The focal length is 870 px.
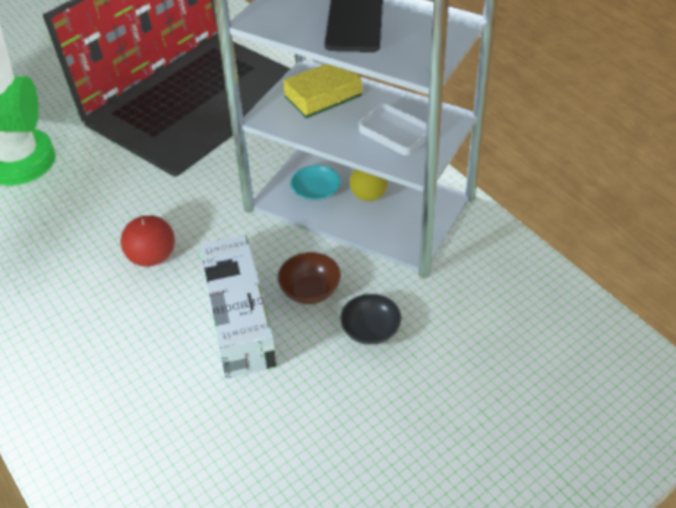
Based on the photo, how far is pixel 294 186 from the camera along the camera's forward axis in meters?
1.461

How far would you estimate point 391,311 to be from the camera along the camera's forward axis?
1.287m

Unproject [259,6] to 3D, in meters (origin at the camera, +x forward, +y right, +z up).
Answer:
(1.226, -0.112, 0.351)

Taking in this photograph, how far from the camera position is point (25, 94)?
143.6 cm

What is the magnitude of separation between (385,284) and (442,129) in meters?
0.252

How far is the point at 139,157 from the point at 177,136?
0.075m

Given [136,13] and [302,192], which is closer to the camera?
[302,192]

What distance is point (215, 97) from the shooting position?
1.643 m

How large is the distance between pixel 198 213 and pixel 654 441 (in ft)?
2.575

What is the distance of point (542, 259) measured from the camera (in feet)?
4.467

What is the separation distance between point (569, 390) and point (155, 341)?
0.589 meters

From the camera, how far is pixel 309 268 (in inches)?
53.17

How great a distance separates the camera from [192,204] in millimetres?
1469

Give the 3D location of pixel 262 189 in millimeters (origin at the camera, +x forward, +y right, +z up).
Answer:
(1474, -126, 109)

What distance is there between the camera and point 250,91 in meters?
1.652

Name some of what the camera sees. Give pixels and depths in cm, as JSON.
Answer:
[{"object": "ball", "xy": [367, 185], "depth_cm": 140.2}, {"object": "box", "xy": [237, 306], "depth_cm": 122.7}, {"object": "bowl", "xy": [370, 318], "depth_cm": 129.1}]
